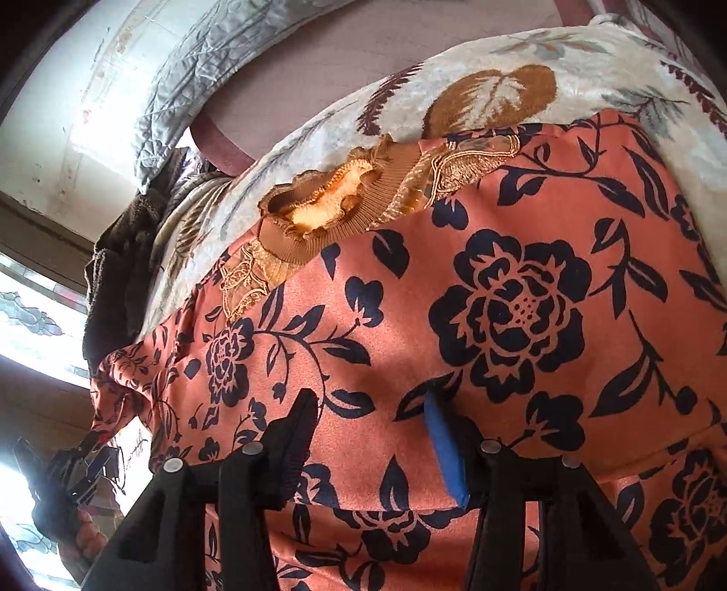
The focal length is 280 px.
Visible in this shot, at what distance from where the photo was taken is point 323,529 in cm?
11.8

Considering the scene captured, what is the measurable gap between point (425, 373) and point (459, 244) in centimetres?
6.4

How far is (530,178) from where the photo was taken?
0.369ft

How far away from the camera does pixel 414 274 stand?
13.3 cm

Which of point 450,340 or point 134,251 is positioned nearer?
point 450,340

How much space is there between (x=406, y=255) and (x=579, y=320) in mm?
88

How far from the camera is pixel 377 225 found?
6.41 inches

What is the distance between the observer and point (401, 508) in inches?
3.86

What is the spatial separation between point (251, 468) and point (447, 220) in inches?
5.45

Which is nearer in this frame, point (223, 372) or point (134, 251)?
point (223, 372)

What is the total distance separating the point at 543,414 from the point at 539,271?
6.0 centimetres

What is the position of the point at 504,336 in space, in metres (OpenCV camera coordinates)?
(0.056, 0.007, 0.106)

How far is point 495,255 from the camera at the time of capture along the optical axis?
0.118 meters

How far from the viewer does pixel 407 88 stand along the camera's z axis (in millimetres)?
226

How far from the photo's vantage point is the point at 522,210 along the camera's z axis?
11.5cm

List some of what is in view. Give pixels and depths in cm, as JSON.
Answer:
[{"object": "leaf-patterned blanket", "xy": [491, 100], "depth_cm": 16.2}]

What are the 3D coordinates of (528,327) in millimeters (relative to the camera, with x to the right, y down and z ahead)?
(66, 3, 102)
